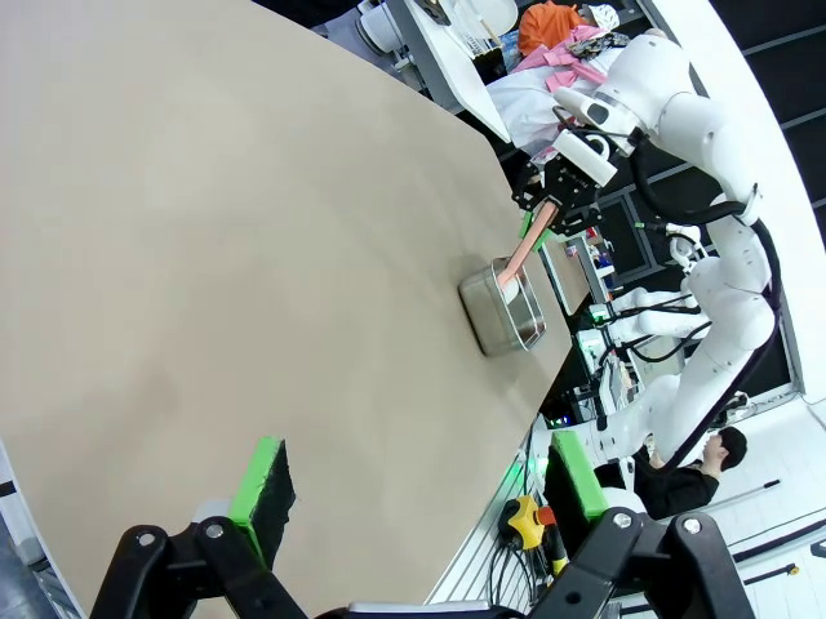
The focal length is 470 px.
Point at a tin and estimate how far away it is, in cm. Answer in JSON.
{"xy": [497, 310], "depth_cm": 56.7}
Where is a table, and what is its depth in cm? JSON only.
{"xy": [232, 231], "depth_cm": 29.7}
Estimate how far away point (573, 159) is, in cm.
49.4
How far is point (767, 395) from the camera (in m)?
3.81
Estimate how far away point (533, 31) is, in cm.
221.9
